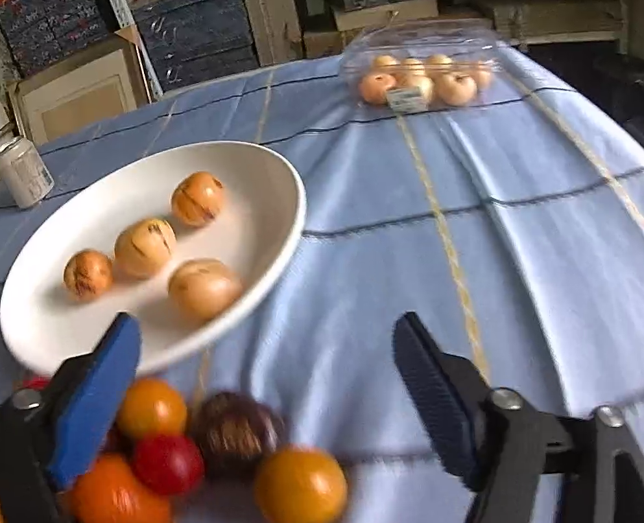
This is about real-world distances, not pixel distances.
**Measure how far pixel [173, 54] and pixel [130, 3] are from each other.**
25.7cm

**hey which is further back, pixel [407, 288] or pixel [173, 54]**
Pixel [173, 54]

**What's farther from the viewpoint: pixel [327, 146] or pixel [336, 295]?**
Pixel [327, 146]

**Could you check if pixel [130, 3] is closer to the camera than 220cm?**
Yes

